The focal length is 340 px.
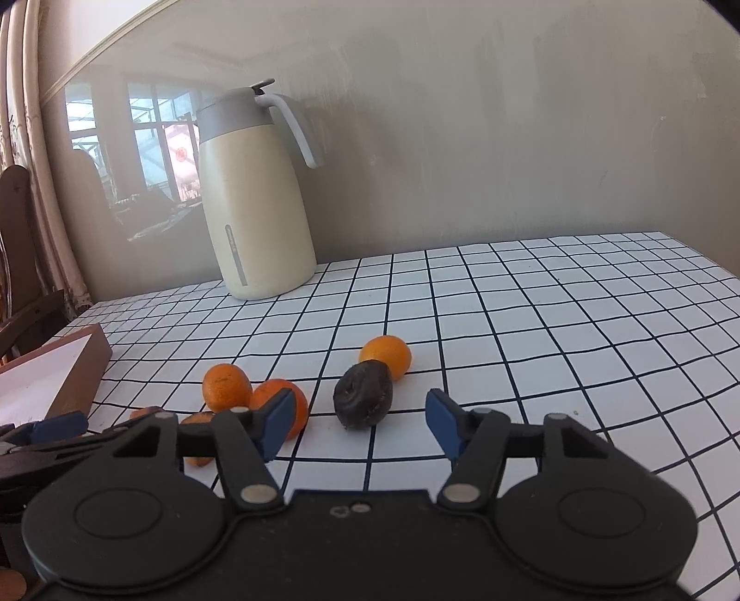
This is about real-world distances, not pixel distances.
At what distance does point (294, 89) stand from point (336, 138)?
10.3 centimetres

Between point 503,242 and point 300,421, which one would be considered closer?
point 300,421

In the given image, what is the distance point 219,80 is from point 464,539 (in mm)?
608

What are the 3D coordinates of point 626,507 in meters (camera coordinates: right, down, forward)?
(0.049, 0.036, 0.043)

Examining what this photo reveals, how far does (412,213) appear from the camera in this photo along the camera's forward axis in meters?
0.491

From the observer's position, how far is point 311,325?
1.130 feet

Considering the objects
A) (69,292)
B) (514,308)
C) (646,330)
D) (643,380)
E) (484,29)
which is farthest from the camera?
(69,292)

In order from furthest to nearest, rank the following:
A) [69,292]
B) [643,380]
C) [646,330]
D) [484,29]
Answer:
[69,292] → [484,29] → [646,330] → [643,380]

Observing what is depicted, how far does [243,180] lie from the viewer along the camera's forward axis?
1.199 ft

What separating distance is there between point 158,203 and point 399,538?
0.661m

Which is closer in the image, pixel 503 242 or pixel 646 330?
pixel 646 330

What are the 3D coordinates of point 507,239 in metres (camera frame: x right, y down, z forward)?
(0.220, -0.115, 0.487)

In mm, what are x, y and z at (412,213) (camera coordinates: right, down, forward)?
(72, -148, 491)

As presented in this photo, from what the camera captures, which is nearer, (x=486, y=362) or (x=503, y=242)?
(x=486, y=362)

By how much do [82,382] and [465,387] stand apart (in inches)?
14.06

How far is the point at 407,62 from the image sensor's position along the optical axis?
389 millimetres

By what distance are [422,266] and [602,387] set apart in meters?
0.283

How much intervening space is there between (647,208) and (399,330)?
0.504 m

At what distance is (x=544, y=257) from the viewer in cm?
39.4

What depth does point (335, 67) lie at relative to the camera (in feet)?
1.324

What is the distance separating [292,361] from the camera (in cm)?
29.1

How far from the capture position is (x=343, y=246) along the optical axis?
0.526 meters

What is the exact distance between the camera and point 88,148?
0.486 meters
